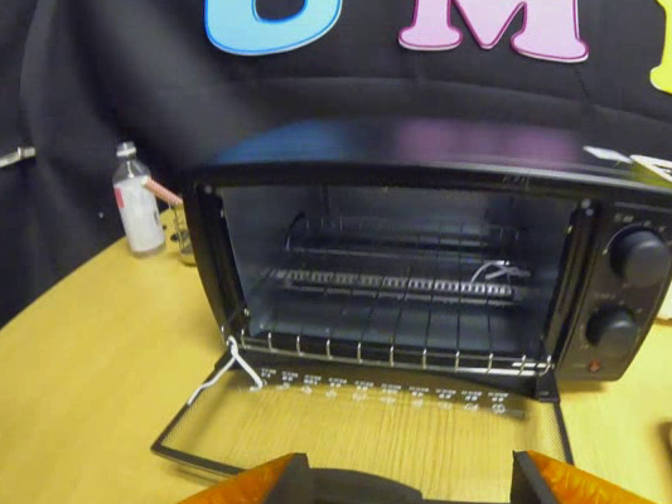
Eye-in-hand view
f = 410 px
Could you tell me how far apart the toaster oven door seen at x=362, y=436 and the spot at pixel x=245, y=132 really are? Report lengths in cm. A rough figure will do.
70 cm
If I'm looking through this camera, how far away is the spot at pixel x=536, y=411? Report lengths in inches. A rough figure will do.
10 in
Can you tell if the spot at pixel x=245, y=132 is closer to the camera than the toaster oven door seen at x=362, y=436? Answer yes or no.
no
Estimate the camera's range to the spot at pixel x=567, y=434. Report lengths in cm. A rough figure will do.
23 cm
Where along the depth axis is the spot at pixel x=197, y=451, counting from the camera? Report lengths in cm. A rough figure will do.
27 cm
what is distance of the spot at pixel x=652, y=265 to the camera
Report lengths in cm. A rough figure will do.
19 cm
